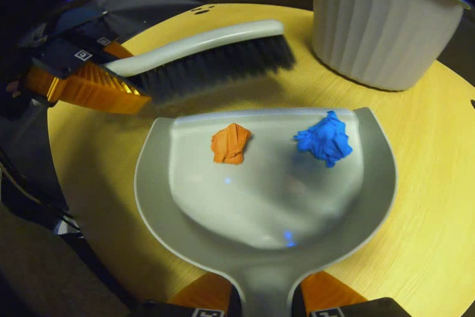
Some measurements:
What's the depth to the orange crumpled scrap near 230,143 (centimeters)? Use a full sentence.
From the viewpoint of this photo, the orange crumpled scrap near 230,143 is 17.1 cm away.

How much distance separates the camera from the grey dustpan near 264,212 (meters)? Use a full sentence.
In this image, the depth of the grey dustpan near 264,212 is roughly 0.159 m.

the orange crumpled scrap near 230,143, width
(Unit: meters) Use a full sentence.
The true width of the orange crumpled scrap near 230,143 is 0.031 m.

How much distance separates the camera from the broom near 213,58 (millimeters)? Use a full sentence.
Measured from the camera, the broom near 213,58 is 120 mm away.

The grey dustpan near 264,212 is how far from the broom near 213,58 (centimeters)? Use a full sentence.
A straight line from the broom near 213,58 to the grey dustpan near 264,212 would be 14.3 cm long.

